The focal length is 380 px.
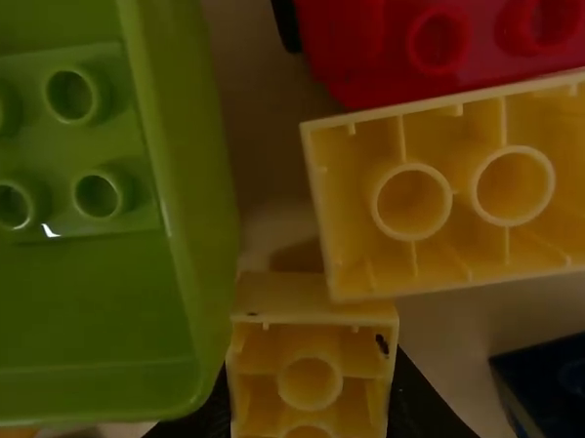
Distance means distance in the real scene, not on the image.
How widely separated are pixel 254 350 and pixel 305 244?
27 mm

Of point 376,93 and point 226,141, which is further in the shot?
point 226,141

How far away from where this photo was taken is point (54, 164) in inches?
3.07

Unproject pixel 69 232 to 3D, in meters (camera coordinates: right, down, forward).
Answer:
(-0.047, 0.003, 0.081)

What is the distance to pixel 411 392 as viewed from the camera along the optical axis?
0.215ft

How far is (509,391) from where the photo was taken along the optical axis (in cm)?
8.3

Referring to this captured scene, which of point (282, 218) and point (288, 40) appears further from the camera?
point (282, 218)

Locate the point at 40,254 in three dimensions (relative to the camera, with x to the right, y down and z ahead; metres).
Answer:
(-0.052, 0.007, 0.080)

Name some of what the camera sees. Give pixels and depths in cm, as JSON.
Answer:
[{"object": "yellow block", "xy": [310, 365], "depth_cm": 7.4}]

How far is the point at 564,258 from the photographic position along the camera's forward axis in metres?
0.062

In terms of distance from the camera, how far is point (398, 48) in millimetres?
57

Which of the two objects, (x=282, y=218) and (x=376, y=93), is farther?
(x=282, y=218)

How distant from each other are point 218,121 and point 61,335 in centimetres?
4.6

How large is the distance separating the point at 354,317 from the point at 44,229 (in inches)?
2.62

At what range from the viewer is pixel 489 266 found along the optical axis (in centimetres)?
6.4

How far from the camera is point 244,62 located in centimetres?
8.0

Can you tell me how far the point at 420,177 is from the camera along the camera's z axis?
64 mm
